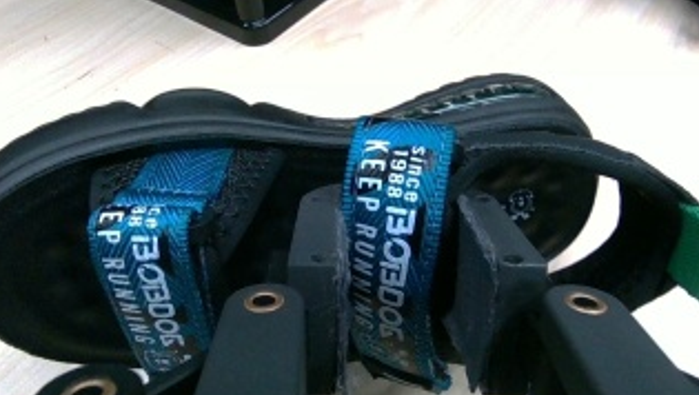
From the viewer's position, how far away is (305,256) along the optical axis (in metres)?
0.08

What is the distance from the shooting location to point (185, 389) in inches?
2.61

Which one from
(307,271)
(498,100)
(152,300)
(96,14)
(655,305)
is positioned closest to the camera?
(307,271)

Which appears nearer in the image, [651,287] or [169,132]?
[169,132]

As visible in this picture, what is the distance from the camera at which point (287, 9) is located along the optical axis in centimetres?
29.3

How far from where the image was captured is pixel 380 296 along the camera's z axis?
95 mm

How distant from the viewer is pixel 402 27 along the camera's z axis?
0.30 meters

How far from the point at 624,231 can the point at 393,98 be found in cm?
15.5

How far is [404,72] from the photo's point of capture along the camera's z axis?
27.5 centimetres

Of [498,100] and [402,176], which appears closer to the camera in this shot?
[402,176]

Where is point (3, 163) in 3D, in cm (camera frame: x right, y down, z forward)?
(-6.7, -0.7, 9.3)

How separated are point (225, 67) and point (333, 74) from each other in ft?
0.21

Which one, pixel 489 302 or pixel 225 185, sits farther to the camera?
pixel 225 185

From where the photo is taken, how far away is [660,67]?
0.27 meters

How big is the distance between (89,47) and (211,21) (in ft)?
0.25

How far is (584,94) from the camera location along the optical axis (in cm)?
26.0

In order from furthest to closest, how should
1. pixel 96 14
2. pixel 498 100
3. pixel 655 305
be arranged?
pixel 96 14 > pixel 655 305 > pixel 498 100

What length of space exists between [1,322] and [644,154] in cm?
26.1

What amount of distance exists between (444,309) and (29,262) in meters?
0.09

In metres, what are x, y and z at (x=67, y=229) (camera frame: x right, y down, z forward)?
(-0.058, 0.007, 0.100)

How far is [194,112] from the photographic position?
0.10 metres

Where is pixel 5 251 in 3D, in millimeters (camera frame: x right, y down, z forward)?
(-69, 11, 97)

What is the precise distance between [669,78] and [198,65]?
0.878 feet
